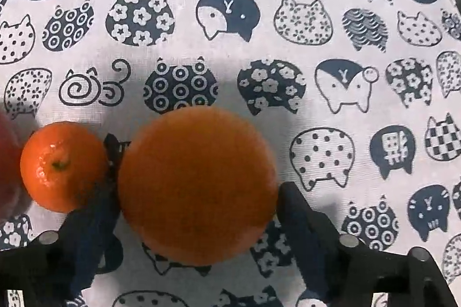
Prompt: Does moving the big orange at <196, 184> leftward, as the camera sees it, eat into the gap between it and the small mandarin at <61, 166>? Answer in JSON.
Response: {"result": "yes"}

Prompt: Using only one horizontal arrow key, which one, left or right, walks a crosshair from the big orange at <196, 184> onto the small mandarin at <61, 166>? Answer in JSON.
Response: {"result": "left"}

